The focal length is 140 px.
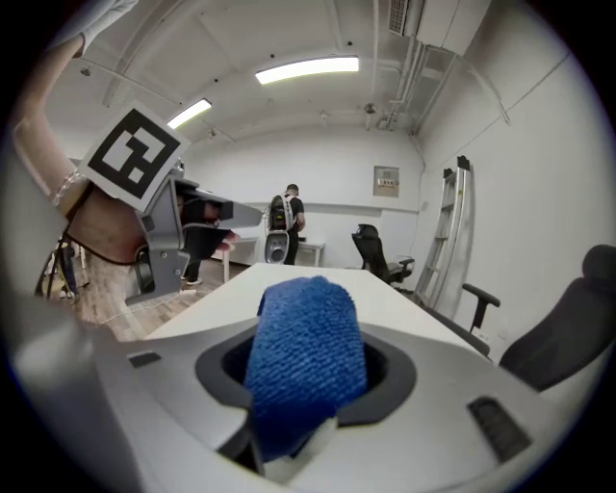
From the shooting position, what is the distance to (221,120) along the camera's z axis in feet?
7.756

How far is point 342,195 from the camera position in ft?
8.569

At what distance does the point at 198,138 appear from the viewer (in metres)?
2.803

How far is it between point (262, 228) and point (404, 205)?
2.937m

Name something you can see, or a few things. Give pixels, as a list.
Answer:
- cloth [306,362]

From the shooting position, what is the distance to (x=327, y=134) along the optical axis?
8.297ft

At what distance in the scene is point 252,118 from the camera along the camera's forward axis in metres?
2.403

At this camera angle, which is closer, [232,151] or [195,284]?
[195,284]

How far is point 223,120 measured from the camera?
2375mm

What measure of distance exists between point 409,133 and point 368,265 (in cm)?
280.5

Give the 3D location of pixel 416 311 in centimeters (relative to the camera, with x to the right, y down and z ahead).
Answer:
(35.3, 22.1, 38.0)

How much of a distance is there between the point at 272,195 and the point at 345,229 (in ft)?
5.435

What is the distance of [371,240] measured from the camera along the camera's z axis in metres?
1.579

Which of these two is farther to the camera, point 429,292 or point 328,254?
point 328,254

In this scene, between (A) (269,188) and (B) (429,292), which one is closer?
(B) (429,292)

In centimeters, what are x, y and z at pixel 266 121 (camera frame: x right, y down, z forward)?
(-87.4, -255.2, 242.9)

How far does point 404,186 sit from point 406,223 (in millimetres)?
706

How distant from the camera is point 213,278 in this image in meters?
2.341
